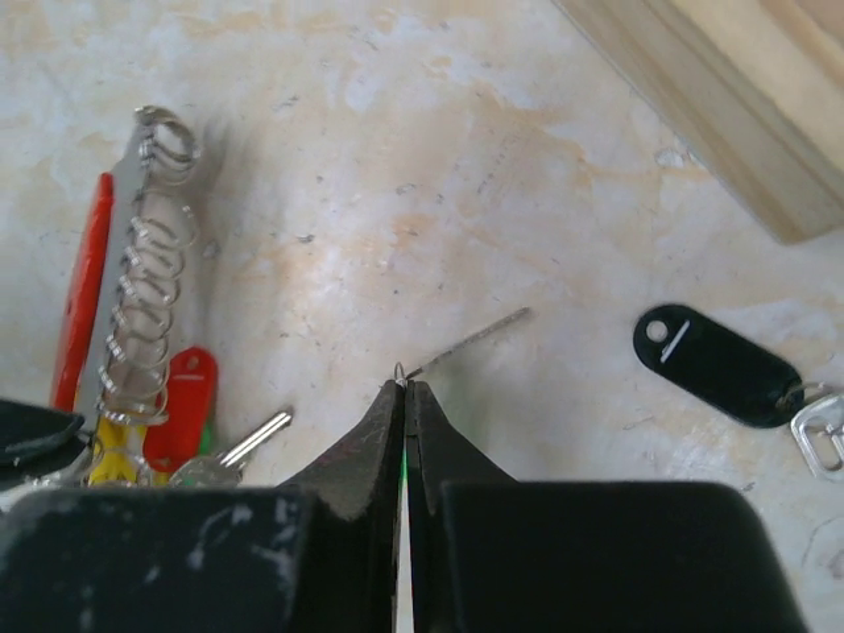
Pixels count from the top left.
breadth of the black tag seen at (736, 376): 0.8 inches
